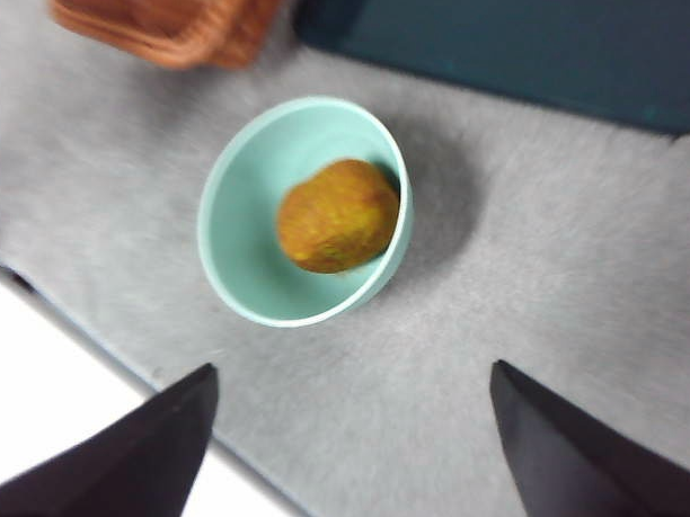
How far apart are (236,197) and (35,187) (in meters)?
0.253

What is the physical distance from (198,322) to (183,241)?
0.199ft

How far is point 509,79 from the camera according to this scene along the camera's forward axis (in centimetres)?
27.7

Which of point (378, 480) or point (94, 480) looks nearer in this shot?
point (94, 480)

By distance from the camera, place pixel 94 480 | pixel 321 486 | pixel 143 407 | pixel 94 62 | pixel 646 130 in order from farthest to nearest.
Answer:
pixel 94 62, pixel 321 486, pixel 646 130, pixel 143 407, pixel 94 480

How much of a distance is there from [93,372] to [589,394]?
0.325 m

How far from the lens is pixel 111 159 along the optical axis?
40.8cm

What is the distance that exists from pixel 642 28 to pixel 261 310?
0.241 m

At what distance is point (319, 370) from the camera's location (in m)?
0.294

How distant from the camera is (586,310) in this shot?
0.241 m

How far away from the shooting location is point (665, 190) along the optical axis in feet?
0.780

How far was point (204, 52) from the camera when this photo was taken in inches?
12.18

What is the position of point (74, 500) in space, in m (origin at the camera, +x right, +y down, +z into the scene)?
(-0.037, 0.034, 0.071)

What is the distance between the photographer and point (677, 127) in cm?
23.6

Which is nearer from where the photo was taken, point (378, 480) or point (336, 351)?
point (378, 480)

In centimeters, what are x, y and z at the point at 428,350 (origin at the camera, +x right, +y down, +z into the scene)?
(4.5, 4.9, 26.9)

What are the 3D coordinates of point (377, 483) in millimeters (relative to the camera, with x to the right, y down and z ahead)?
(17, 118, 266)

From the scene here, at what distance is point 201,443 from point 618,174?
229mm

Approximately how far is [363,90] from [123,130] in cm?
20.8

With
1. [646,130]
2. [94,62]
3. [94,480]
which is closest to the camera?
[94,480]

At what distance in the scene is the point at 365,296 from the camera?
9.34 inches

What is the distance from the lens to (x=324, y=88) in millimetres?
335

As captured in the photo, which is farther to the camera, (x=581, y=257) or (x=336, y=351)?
(x=336, y=351)
